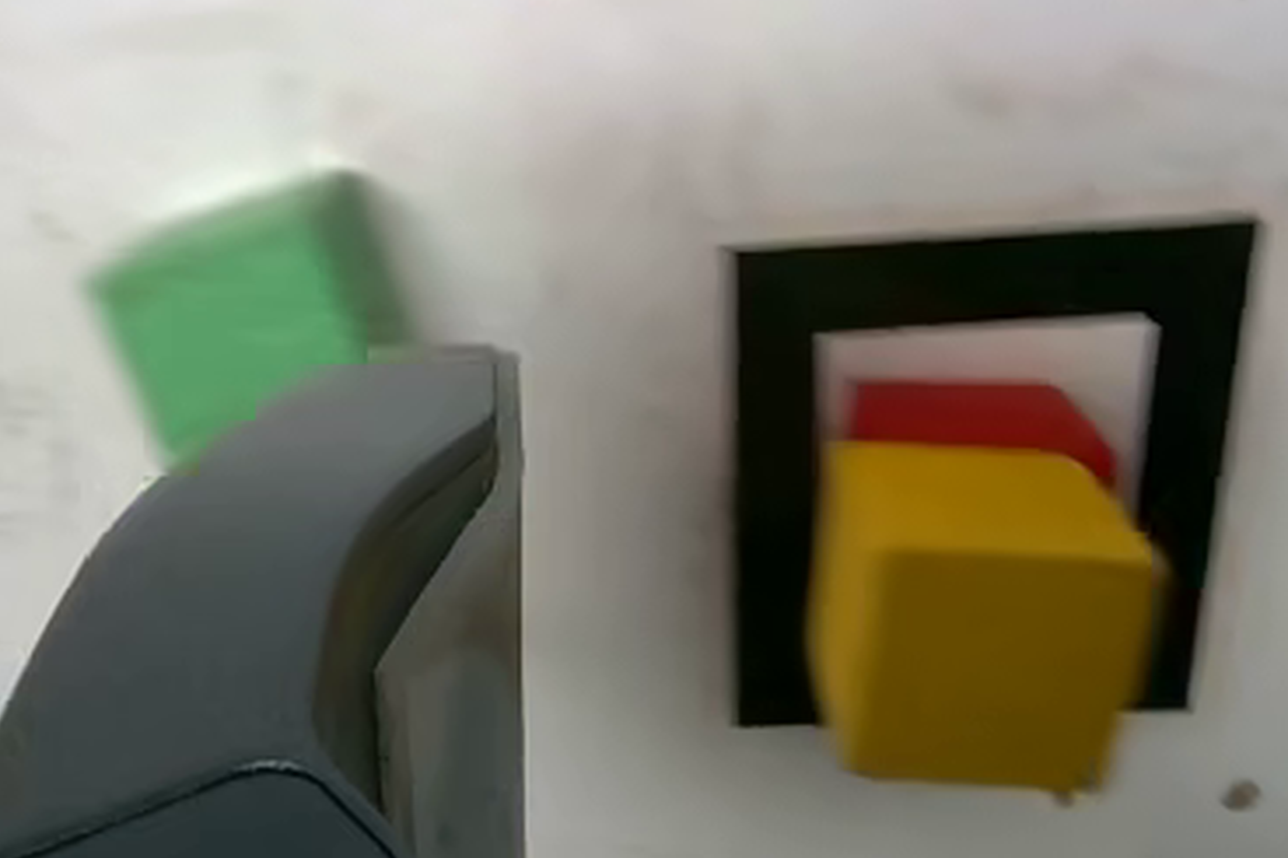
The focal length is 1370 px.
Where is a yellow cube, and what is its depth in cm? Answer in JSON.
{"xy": [981, 600], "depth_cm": 20.8}
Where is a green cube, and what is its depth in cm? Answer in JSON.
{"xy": [264, 288], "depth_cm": 22.3}
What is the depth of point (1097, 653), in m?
0.210
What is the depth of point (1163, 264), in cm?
24.9
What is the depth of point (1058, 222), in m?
0.248
